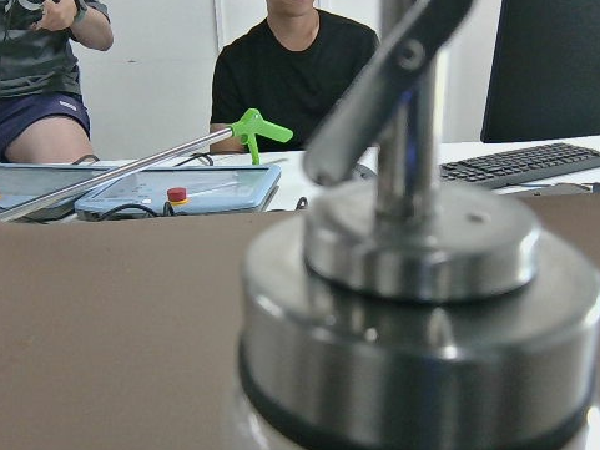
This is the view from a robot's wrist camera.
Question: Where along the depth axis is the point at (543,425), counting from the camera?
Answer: 21.0 cm.

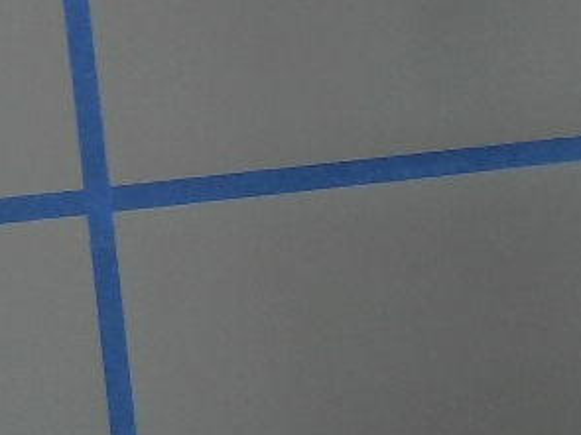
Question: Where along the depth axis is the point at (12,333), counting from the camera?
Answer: 34.5 cm.

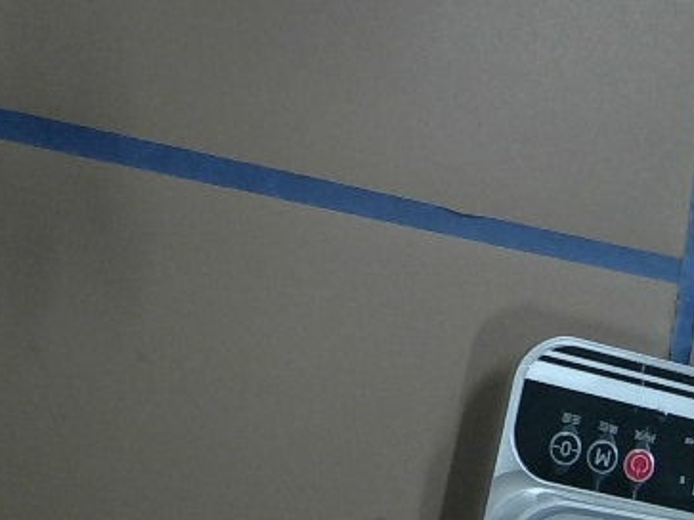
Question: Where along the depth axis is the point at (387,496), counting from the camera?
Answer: 31.2 cm.

